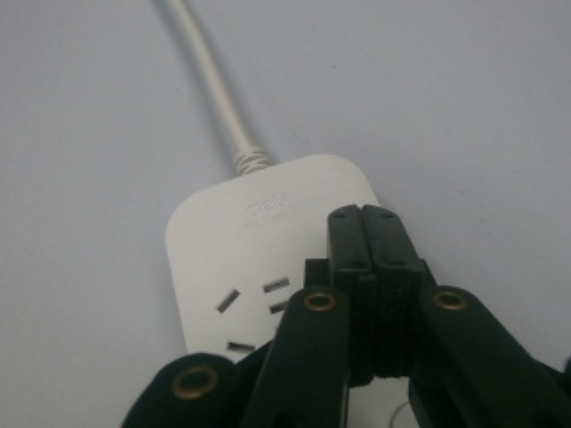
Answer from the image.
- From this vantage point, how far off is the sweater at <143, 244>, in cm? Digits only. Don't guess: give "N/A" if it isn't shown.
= N/A
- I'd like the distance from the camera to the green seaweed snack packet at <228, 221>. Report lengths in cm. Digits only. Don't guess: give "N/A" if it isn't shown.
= N/A
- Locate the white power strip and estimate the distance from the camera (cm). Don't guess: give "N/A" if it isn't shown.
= <234, 259>, 11.8 cm
